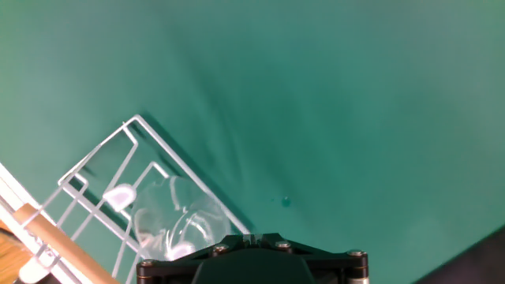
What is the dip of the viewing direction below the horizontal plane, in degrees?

71°.

